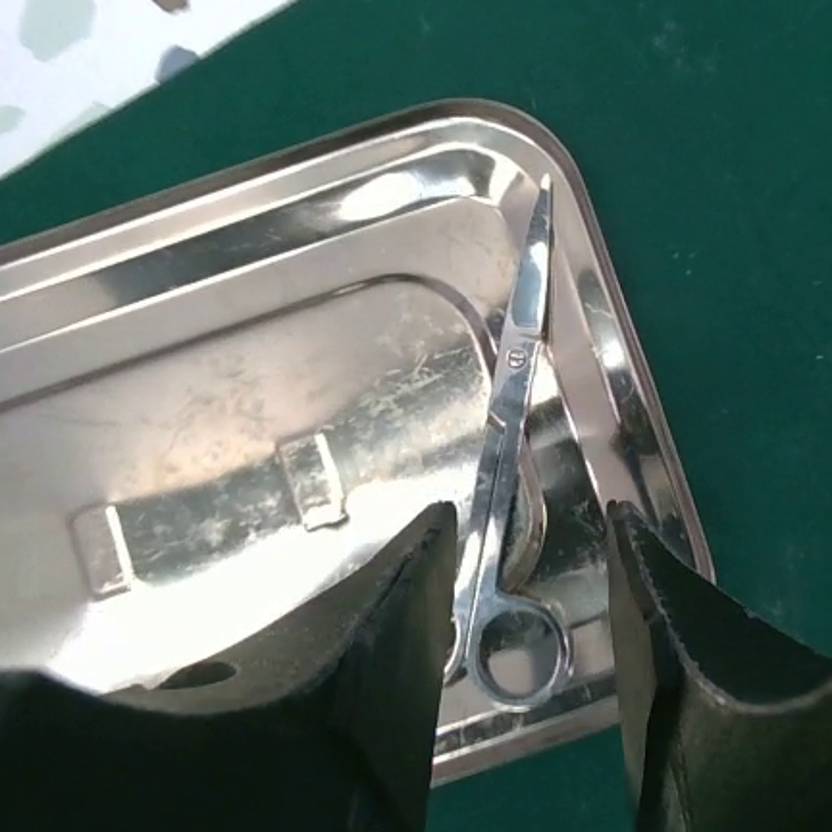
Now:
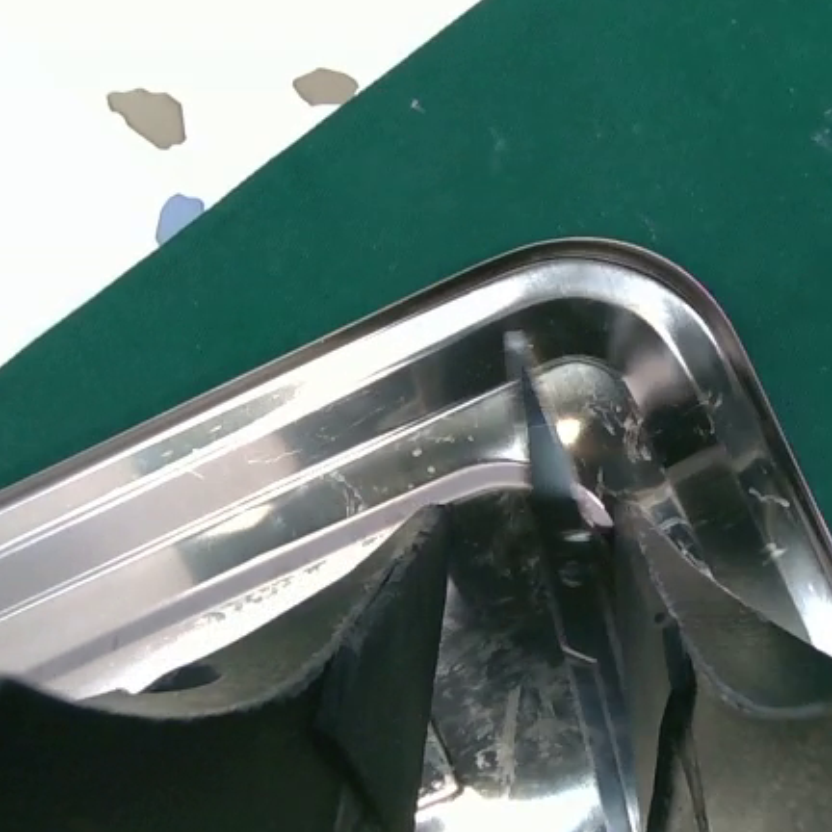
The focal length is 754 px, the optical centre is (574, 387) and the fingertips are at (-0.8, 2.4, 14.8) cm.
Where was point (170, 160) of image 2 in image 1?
[173, 21]
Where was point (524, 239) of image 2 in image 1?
[437, 96]
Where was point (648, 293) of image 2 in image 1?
[524, 145]
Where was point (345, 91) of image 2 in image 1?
out of view
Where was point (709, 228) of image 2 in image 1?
[573, 100]
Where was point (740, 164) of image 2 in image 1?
[599, 57]
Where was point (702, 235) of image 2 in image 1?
[567, 106]
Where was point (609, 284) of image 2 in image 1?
[498, 137]
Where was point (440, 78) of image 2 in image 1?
out of view
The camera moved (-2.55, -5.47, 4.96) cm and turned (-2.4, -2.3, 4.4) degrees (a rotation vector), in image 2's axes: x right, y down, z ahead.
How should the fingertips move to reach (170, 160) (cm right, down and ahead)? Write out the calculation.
Match in image 1: (173, 21)
Lens distortion: small
With the camera's turn undone = (173, 21) rotated by (2.4, 2.3, -4.4) degrees = (176, 20)
Disparity in y = 20 - 160 = -140 px
Pixels from centre = 20 - 387 = -367 px
Depth = (focal length * move down - pixels from centre * move ahead) / disparity = (754 * (-5.47) - (-367) * 4.96) / (-140) = (-4124.38 - (-1820.32)) / (-140) = -2304.06 / (-140) = 16.5 cm
Right of the camera = (x - centre x) * depth / focal length = (170 - 574) * 16.5 / 754 = -8.8 cm
Down from the camera = (y - centre y) * depth / focal length = (160 - 387) * 16.5 / 754 = -5.0 cm
Offset = (right, down, depth) - fingertips = (-8.8, -5.0, 16.5) - (-0.8, 2.4, 14.8) = (-8.0, -7.4, 1.7) cm
Would the fingertips close on that exact spot? no
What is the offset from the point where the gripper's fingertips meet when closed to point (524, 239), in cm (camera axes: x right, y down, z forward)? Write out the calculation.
Match in image 1: (437, 96)
Lens distortion: small
With the camera's turn undone = (437, 96) rotated by (2.4, 2.3, -4.4) degrees = (443, 72)
Disparity in y = 72 - 239 = -167 px
Pixels from centre = 72 - 387 = -315 px
Depth = (focal length * move down - pixels from centre * move ahead) / disparity = (754 * (-5.47) - (-315) * 4.96) / (-167) = (-4124.38 - (-1562.4)) / (-167) = -2561.98 / (-167) = 15.3 cm
Right of the camera = (x - centre x) * depth / focal length = (524 - 574) * 15.3 / 754 = -1.0 cm
Down from the camera = (y - centre y) * depth / focal length = (239 - 387) * 15.3 / 754 = -3.0 cm
Offset = (right, down, depth) - fingertips = (-1.0, -3.0, 15.3) - (-0.8, 2.4, 14.8) = (-0.2, -5.4, 0.5) cm
Would the fingertips close on that exact spot? no
